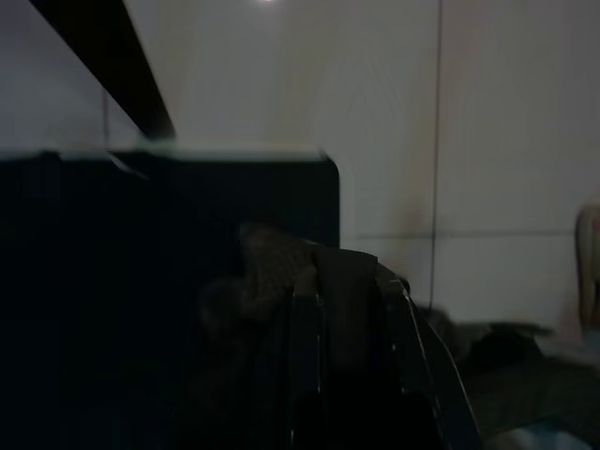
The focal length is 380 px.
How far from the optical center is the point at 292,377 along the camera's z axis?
70mm

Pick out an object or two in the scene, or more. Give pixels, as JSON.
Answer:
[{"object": "black panel", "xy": [169, 244]}]

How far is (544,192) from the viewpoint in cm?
77.5

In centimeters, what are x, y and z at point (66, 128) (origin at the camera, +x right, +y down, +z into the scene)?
(-31.8, -12.3, 50.3)

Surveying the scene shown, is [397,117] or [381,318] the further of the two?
[397,117]

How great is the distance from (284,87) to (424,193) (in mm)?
303

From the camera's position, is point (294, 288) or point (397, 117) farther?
point (397, 117)

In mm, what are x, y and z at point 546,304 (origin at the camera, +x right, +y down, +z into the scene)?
(504, 174, 799)

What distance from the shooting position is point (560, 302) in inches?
31.83

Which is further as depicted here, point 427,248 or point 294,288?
point 427,248

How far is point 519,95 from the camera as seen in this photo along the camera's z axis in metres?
0.747

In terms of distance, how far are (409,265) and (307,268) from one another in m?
0.608

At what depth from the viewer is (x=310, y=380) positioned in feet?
0.228

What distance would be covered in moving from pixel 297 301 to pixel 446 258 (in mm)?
681

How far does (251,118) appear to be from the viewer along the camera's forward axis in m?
0.572

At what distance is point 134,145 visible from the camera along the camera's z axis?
1.737ft

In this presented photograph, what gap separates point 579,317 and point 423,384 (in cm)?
97.1

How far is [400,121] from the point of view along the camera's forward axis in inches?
25.43
